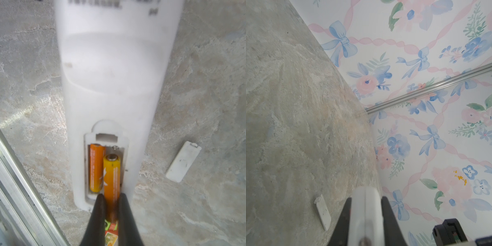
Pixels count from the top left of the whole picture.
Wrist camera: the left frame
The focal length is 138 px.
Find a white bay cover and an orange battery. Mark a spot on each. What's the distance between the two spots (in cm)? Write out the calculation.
White bay cover: pixel (183, 162), depth ≈ 19.7 cm
Orange battery: pixel (96, 168), depth ≈ 8.8 cm
Offset in the image plane ≈ 11.6 cm
Depth offset = 19.7 − 8.8 = 10.9 cm
Straight-line distance = √(offset in the image plane² + depth offset²) = √(11.6² + 10.9²) = 15.9 cm
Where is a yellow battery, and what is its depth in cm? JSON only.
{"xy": [111, 172], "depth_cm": 8.2}
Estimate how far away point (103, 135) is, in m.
0.078
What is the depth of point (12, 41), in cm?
19.2
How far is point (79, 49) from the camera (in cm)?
5.7
